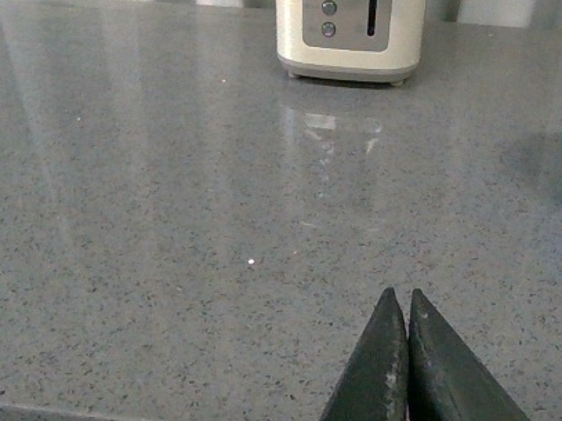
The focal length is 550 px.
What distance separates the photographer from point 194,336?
11.61 inches

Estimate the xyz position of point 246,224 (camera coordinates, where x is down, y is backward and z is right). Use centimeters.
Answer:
(0.9, -37.5, -2.2)

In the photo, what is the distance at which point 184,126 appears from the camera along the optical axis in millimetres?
501

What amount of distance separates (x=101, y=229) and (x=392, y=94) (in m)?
0.318

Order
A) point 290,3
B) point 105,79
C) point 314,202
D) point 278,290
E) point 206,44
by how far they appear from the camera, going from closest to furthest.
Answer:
point 278,290, point 314,202, point 290,3, point 105,79, point 206,44

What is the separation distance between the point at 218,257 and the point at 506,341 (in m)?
0.174

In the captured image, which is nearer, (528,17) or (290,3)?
(290,3)

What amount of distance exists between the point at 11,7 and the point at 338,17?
548mm

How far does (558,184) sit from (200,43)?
0.465 metres

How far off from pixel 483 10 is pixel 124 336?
2.215 feet

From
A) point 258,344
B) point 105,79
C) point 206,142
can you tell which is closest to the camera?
point 258,344

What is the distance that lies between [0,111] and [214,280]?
329mm

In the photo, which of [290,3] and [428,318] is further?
[290,3]

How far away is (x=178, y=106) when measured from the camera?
1.757 feet

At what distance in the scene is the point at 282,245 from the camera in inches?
13.97

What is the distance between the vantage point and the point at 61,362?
28.4 centimetres

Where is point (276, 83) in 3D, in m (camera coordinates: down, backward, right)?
(-0.133, -0.577, -0.003)

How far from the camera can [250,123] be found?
50.1 centimetres

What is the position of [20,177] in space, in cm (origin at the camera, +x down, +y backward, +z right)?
(-2.5, -43.4, -19.4)

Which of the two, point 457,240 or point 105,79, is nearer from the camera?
point 457,240

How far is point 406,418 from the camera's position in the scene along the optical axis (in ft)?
0.267

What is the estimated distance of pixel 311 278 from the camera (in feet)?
1.075

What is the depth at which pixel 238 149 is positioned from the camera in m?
0.462
